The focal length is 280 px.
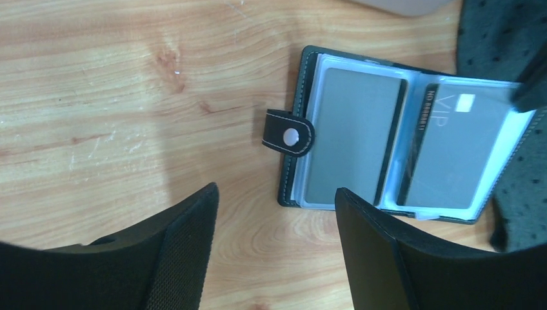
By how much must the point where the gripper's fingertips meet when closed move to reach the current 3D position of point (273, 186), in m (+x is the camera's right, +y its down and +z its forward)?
(-0.003, 0.001, 0.037)

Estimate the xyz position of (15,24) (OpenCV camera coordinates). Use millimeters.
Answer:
(-142, -72, 149)

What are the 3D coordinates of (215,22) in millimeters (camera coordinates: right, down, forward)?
(-38, -83, 170)

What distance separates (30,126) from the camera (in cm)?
15.4

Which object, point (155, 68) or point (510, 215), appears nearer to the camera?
point (155, 68)

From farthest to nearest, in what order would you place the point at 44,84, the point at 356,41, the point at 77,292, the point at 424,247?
the point at 356,41 > the point at 44,84 > the point at 424,247 > the point at 77,292

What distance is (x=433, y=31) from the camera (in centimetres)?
20.2

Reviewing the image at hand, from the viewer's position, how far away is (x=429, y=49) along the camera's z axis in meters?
0.202

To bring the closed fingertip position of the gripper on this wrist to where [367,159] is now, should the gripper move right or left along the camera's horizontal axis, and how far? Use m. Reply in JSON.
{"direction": "right", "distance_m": 0.060}

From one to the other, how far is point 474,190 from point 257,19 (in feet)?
0.605

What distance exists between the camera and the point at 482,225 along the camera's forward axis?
22.5 centimetres

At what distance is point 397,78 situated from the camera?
17.0cm

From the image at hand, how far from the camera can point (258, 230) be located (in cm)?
18.7

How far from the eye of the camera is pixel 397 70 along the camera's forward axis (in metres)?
0.169

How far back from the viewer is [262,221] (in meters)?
0.187

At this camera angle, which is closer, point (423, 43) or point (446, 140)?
point (446, 140)

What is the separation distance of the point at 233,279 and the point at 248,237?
0.030 metres

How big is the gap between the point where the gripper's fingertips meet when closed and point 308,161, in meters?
0.038

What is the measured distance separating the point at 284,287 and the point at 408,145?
12.8 cm

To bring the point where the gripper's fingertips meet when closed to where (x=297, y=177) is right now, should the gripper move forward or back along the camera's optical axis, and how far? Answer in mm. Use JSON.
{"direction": "forward", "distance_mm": 28}

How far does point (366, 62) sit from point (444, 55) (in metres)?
0.082

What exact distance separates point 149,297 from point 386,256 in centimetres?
6.6

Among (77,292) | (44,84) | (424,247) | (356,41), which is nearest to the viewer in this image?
(77,292)

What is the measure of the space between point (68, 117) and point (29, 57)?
0.122 feet

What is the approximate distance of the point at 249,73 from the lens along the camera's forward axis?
17.7cm

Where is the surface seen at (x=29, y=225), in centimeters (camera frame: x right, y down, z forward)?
(-14.3, 3.9, 15.8)
